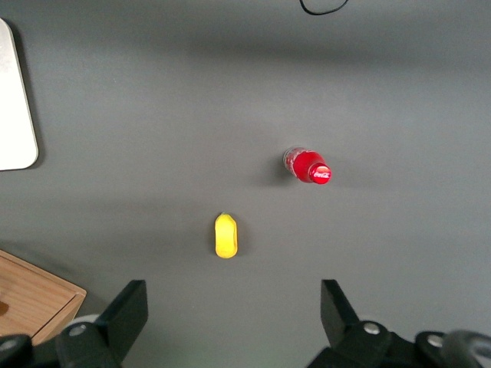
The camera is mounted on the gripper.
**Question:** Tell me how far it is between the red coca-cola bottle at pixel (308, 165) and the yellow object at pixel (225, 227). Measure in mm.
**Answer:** approximately 208 mm

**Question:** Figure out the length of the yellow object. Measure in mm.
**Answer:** approximately 85 mm

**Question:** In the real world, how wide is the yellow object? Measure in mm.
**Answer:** approximately 41 mm

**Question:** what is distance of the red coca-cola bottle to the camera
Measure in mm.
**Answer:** approximately 465 mm

